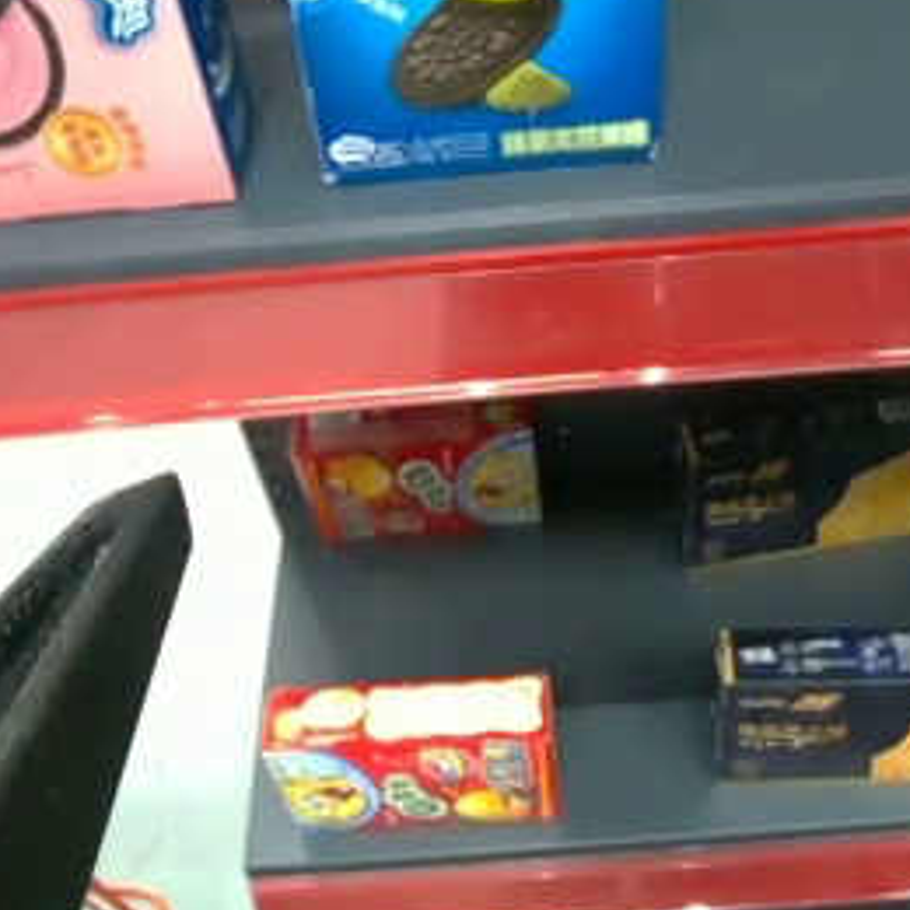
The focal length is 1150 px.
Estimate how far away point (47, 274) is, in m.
0.315
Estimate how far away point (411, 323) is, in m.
0.311
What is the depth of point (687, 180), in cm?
31.7
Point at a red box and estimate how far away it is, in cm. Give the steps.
Location: (411, 747)
Edges: (267, 760), (554, 746)
Size in the image = √((554 - 267)² + (760 - 746)²) = 287 px
Physical size ≈ 16.6 cm
Distance = focal length × physical size / size in the image = 1150 × 16.6 / 287 = 66.5 cm
